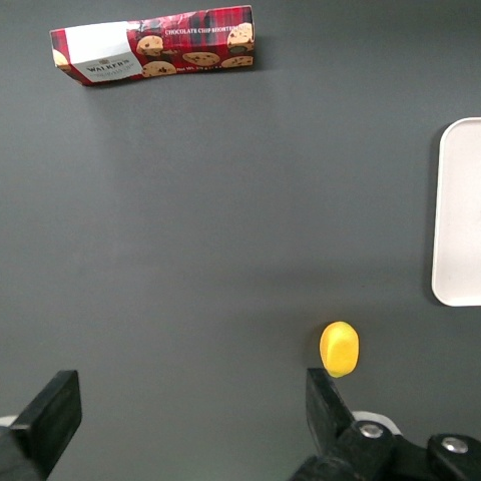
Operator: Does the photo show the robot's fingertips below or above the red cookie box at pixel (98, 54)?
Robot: below
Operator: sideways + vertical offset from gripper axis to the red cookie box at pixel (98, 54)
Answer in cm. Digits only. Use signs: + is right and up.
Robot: -12.5, 22.4
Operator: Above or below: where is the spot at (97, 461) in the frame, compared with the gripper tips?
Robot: below
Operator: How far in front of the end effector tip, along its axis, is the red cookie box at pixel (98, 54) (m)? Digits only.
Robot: 0.327
